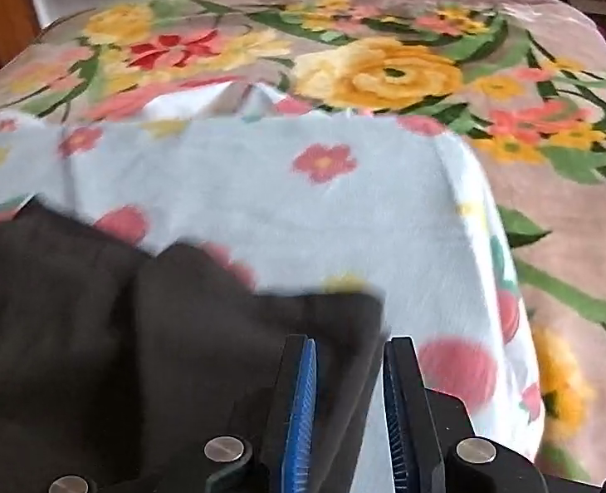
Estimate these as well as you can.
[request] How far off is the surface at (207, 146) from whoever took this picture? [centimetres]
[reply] 35.8 centimetres
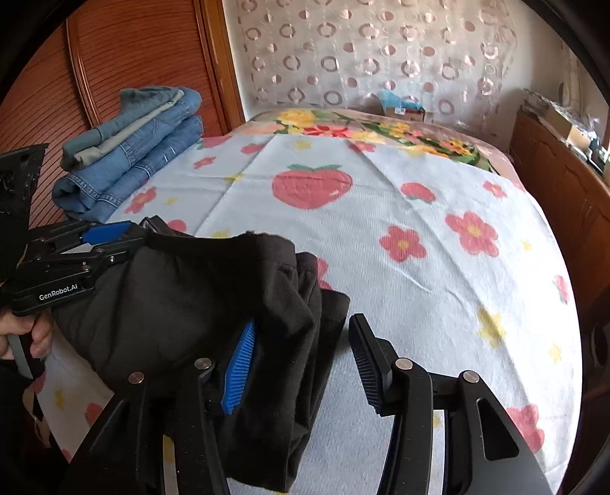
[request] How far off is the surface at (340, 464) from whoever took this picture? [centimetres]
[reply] 10.7 centimetres
